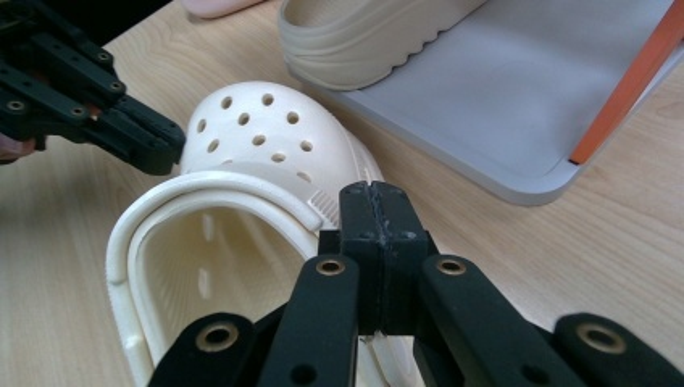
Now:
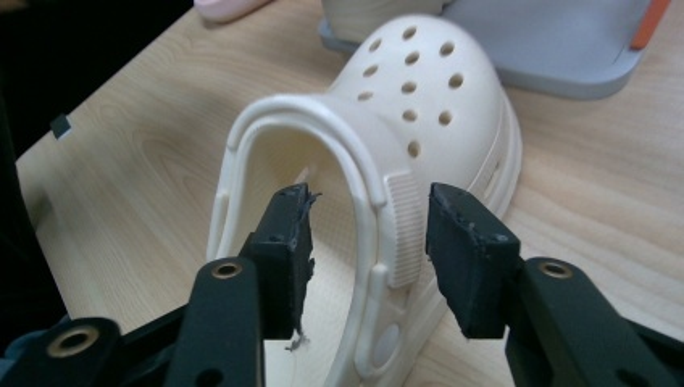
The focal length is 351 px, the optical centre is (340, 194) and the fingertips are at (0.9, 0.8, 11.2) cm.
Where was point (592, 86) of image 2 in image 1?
[522, 194]
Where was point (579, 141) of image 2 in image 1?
[493, 252]
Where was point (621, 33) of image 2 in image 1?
[568, 137]
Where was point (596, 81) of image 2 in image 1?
[525, 190]
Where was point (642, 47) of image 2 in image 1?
[581, 163]
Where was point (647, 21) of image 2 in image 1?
[591, 136]
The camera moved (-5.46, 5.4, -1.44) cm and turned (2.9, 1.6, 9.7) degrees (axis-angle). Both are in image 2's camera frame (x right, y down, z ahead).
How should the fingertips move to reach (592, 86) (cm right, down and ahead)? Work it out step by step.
Match in image 1: (522, 194)
Lens distortion: small
Corrected for the turn = (522, 194) rotated by (-2.9, -1.6, -9.7) degrees = (509, 182)
Disparity in y = 182 − 86 = 96 px
Pixels from centre = 182 − 194 = -12 px
Depth = (focal length × move down − pixels from centre × move ahead) / disparity = (351 × 5.4 − (-12) × (-1.44)) / 96 = (1895.4 − 17.28) / 96 = 1878.12 / 96 = 19.6 cm
Right of the camera ≈ 14.3 cm
Down from the camera ≈ -6.1 cm
From the fingertips = (right, down, depth) − fingertips = (14.3, -6.1, 19.6) − (0.9, 0.8, 11.2) = (13.4, -6.9, 8.4) cm
Would the fingertips close on that exact spot? no
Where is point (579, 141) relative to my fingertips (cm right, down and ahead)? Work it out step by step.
Match in image 1: (493, 252)
Lens distortion: small
Corrected for the turn = (493, 252) rotated by (-2.9, -1.6, -9.7) degrees = (492, 244)
Disparity in y = 244 − 141 = 103 px
Pixels from centre = 244 − 194 = 50 px
Depth = (focal length × move down − pixels from centre × move ahead) / disparity = (351 × 5.4 − 50 × (-1.44)) / 103 = (1895.4 − (-72)) / 103 = 1967.4 / 103 = 19.1 cm
Right of the camera ≈ 13.2 cm
Down from the camera ≈ -2.9 cm
From the fingertips = (right, down, depth) − fingertips = (13.2, -2.9, 19.1) − (0.9, 0.8, 11.2) = (12.3, -3.7, 7.9) cm
Would the fingertips close on that exact spot? no
